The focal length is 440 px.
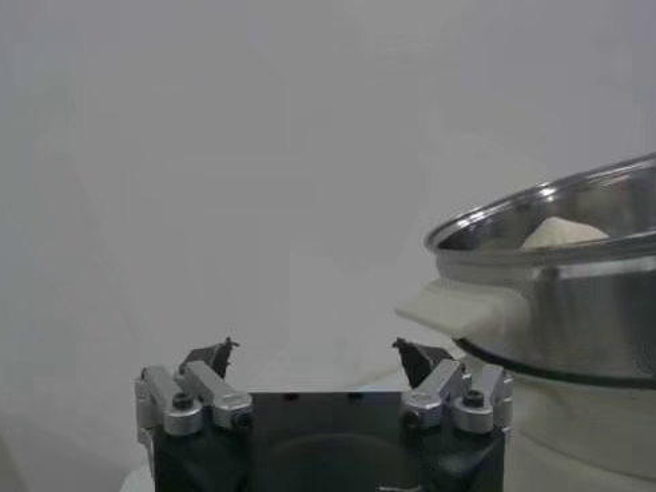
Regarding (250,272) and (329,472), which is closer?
(329,472)

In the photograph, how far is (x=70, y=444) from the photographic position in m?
0.605

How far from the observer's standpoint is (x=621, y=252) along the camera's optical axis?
20.6 centimetres

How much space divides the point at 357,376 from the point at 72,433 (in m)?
0.423

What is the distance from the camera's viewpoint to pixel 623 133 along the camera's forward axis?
0.680 metres

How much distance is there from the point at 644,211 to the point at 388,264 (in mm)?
316

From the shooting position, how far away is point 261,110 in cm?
59.5

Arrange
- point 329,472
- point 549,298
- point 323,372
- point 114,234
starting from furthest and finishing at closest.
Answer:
1. point 323,372
2. point 114,234
3. point 549,298
4. point 329,472

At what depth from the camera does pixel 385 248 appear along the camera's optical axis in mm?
648

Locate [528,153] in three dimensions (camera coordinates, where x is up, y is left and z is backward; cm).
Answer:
(13.5, -29.0, -66.3)

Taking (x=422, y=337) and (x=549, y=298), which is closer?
(x=549, y=298)

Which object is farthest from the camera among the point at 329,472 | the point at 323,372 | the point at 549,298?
the point at 323,372

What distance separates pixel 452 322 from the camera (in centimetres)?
25.8

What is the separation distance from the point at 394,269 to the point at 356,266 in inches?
2.28

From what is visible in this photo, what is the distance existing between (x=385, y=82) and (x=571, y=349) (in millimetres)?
478

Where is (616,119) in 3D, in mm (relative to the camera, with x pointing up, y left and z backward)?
(185, -421, -675)

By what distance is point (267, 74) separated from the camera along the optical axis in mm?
591

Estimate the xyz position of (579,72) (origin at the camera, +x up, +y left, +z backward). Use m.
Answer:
(0.248, -0.358, -0.657)

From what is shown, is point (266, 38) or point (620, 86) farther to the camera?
point (620, 86)

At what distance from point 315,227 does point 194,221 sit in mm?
171

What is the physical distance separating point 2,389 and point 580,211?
0.745 meters

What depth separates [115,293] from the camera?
59.2 cm

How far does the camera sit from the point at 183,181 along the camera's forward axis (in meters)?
0.590
